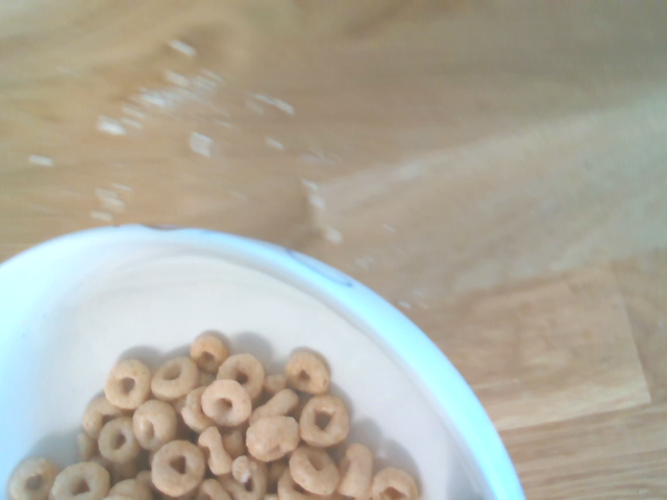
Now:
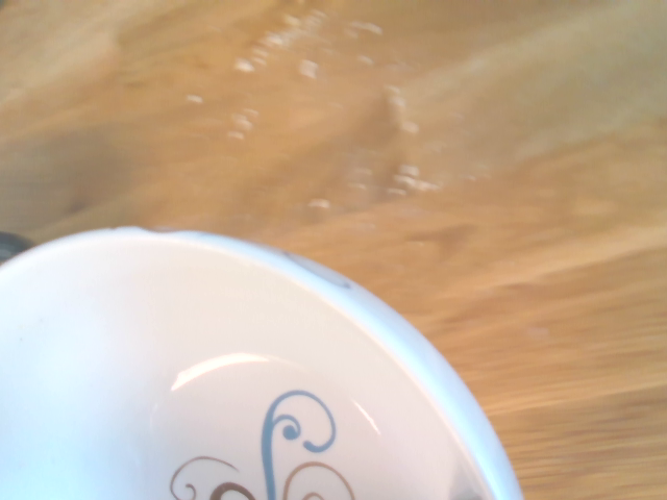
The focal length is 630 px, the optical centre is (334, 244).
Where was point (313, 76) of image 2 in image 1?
[206, 154]
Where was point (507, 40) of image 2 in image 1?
[448, 146]
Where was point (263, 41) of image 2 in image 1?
[137, 98]
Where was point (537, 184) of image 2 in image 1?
[479, 322]
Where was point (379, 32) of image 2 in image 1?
[296, 113]
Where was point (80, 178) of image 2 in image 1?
out of view
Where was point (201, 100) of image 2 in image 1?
[51, 163]
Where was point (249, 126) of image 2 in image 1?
[120, 207]
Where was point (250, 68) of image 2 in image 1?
[120, 130]
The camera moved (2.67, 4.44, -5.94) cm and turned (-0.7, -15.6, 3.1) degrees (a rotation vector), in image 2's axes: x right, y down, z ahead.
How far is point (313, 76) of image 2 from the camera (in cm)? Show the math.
Match in image 1: (206, 154)
Lens distortion: small
Corrected for the turn = (206, 154) rotated by (0.7, 15.6, -3.1) degrees = (374, 150)
Shift in y = 150 - 76 = 74 px
Pixels from centre = 150 - 244 = -94 px
Depth = (focal length * move down - pixels from centre * move ahead) / shift = (630 * 4.44 - (-94) * (-5.94)) / 74 = (2797.2 - 558.36) / 74 = 2238.84 / 74 = 30.3 cm
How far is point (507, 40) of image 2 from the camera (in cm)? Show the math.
Match in image 1: (448, 146)
Lens distortion: small
Corrected for the turn = (448, 146) rotated by (0.7, 15.6, -3.1) degrees = (633, 117)
Shift in x = 633 - 507 = 126 px
Pixels from centre = 633 - 334 = 299 px
Depth = (focal length * move right - pixels from centre * move ahead) / shift = (630 * 2.67 - 299 * (-5.94)) / 126 = (1682.1 - (-1776.06)) / 126 = 3458.16 / 126 = 27.4 cm
